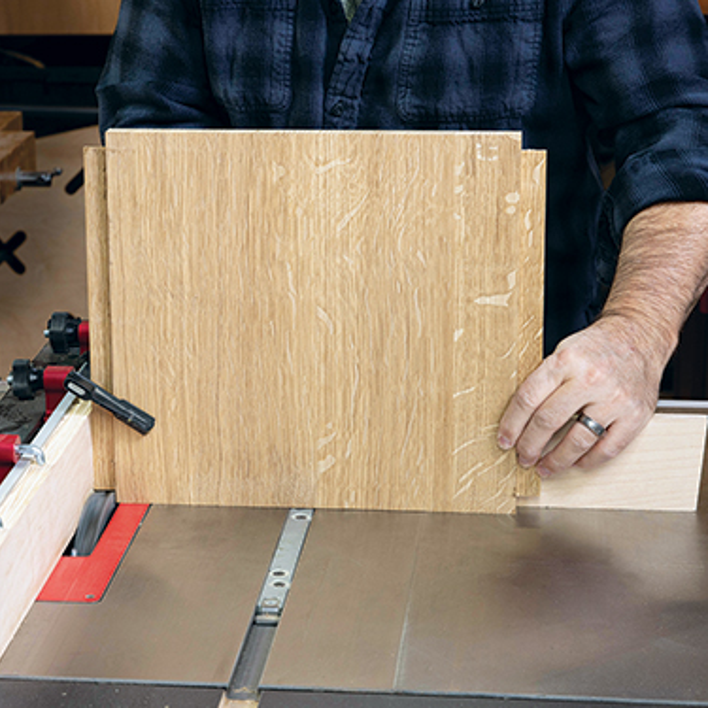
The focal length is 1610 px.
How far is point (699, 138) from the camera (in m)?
1.325
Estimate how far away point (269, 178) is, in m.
1.187
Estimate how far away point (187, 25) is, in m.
1.560
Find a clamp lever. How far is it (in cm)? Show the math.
Pixel: (108, 401)
Edges: (67, 376), (151, 427)
Size in pixels = √((151 - 67)² + (427 - 376)²) = 98 px
Physical size ≈ 7.5 cm
Distance from the camera = focal length · physical size / size in pixels = 1610 · 7.5 / 98 = 123.2 cm
